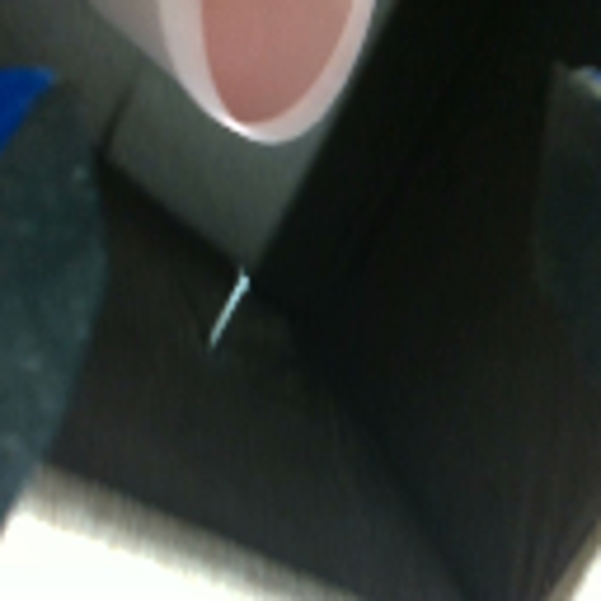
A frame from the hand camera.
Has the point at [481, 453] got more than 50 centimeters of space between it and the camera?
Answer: No.
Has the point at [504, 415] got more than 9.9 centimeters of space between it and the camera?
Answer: Yes.
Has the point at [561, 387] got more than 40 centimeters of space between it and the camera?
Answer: No.
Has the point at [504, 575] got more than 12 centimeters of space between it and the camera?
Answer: Yes.
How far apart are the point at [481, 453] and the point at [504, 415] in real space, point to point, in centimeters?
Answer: 1.5 centimeters.
